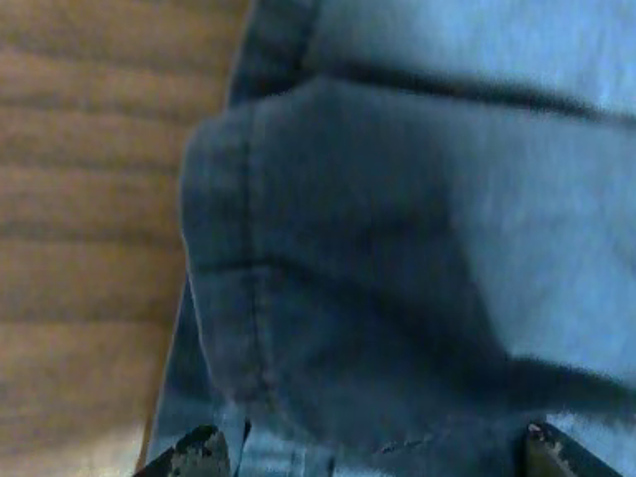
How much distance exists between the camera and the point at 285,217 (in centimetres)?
10.5

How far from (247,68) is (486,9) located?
0.051m

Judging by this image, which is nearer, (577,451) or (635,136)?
(577,451)

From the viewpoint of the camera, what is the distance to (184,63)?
0.358 feet

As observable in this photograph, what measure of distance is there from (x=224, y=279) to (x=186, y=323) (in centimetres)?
1.2

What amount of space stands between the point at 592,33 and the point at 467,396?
84 mm

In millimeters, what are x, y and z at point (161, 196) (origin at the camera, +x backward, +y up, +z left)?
(-108, 8, 30)

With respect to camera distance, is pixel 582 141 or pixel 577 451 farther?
pixel 582 141

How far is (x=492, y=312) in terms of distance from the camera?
0.111 metres

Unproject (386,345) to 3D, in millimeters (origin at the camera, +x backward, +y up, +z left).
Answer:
(-109, -22, -14)

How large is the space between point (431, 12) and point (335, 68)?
0.023m

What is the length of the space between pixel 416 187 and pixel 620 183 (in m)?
0.049

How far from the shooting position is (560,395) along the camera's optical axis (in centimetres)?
11.4

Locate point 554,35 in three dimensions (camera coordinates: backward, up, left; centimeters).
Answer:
(-11.3, 4.4, -5.1)

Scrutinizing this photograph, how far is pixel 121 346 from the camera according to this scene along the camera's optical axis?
107mm

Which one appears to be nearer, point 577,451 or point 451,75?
point 577,451

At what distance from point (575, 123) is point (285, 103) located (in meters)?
0.063

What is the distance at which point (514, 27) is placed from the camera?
0.112 m

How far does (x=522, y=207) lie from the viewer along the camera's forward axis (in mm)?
111

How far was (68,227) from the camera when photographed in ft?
0.343

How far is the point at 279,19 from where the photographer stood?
10.9 centimetres
